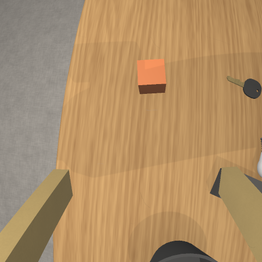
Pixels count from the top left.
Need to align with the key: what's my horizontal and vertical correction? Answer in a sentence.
The lateral and vertical move bringing the gripper in line with the key is 5.2 inches right and 1.9 inches up.
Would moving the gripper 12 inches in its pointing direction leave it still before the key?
No
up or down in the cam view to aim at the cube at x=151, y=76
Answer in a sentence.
In the camera picture, the jaws need to travel toward the cube at x=151, y=76 by going up.
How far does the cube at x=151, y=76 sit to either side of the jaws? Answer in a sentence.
The left-right offset of the cube at x=151, y=76 with respect to the end effector is 0.3 inches right.
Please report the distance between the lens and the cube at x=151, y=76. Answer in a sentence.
The cube at x=151, y=76 sits 9.5 inches from the camera.
